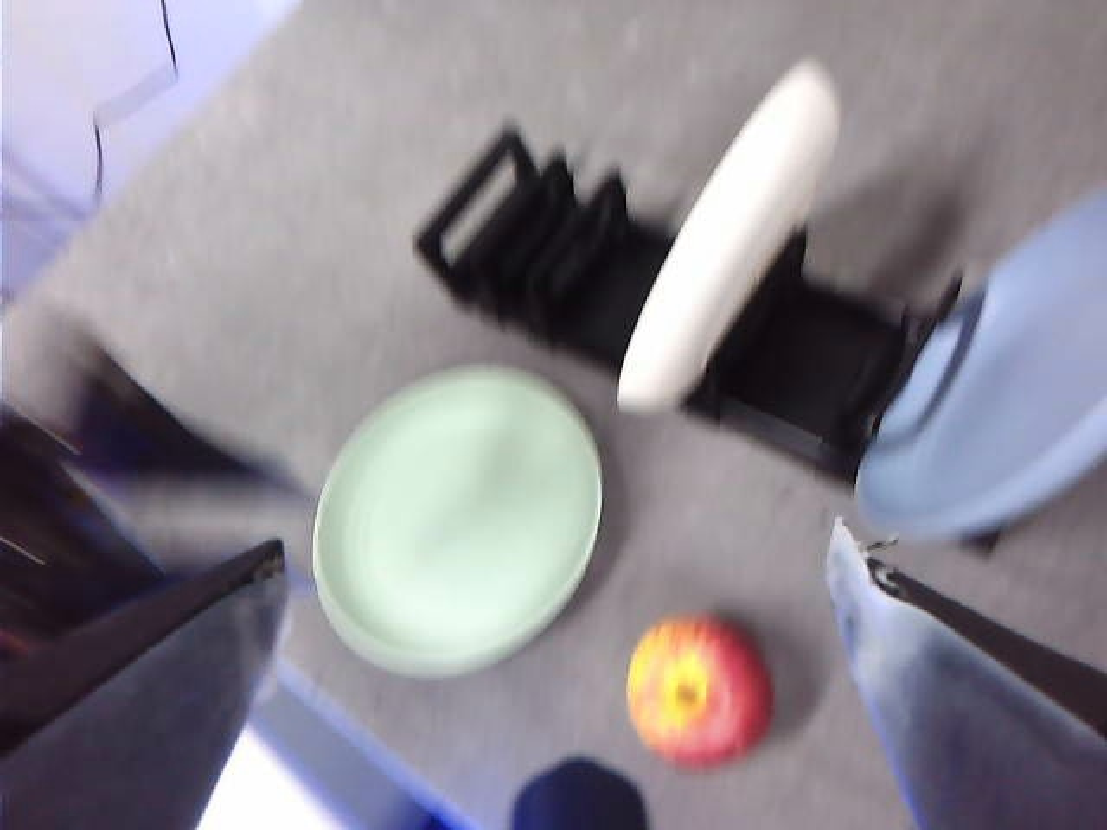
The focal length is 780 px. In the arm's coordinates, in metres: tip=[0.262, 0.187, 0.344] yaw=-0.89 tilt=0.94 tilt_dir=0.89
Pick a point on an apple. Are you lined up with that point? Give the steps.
Apple: pixel (697, 690)
Going straight down, the gripper lands at: (729, 781)
Gap right in the image ≈ -0.007 m
Gap up in the image ≈ 0.033 m
Image right, in the arm's axes = (cos(yaw), sin(yaw)) = (cos(-0.89), sin(-0.89)) = (0.629, -0.777)
Image up, in the arm's axes = (-sin(yaw), cos(yaw)) = (0.777, 0.629)
Move = gap right × image right + gap up × image up = -0.007 × (0.629, -0.777) + 0.033 × (0.777, 0.629) = (0.021, 0.026) m
New position = tip + move = (0.262, 0.187) + (0.021, 0.026) = (0.283, 0.213) m
Length of the move = √(0.021² + 0.026²) = 0.033 m
Lined up (within 0.02 m)? 0.033 ≥ 0.02, so no
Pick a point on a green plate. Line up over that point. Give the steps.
Green plate: pixel (459, 517)
Going straight down, the gripper lands at: (729, 781)
Gap right in the image ≈ -0.160 m
Gap up in the image ≈ 0.159 m
Image right, in the arm's axes = (cos(yaw), sin(yaw)) = (cos(-0.89), sin(-0.89)) = (0.629, -0.777)
Image up, in the arm's axes = (-sin(yaw), cos(yaw)) = (0.777, 0.629)
Move = gap right × image right + gap up × image up = -0.160 × (0.629, -0.777) + 0.159 × (0.777, 0.629) = (0.023, 0.224) m
New position = tip + move = (0.262, 0.187) + (0.023, 0.224) = (0.285, 0.411) m
Length of the move = √(0.023² + 0.224²) = 0.225 m
Lined up to begin with (within 0.02 m)? 0.225 ≥ 0.02, so no
